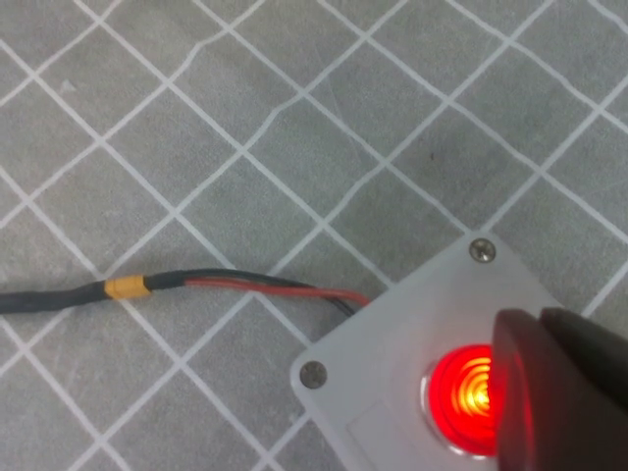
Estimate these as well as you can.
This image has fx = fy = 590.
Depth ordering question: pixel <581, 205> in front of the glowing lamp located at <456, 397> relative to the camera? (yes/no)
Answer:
No
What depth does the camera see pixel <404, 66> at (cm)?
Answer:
26.7 cm, roughly.
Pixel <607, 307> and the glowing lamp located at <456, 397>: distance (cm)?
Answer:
About 11.7 cm, straight-line.
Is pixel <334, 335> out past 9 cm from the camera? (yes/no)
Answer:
Yes
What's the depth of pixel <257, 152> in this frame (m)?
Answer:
0.259 m from the camera.
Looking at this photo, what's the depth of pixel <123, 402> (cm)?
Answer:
Approximately 22.9 cm.
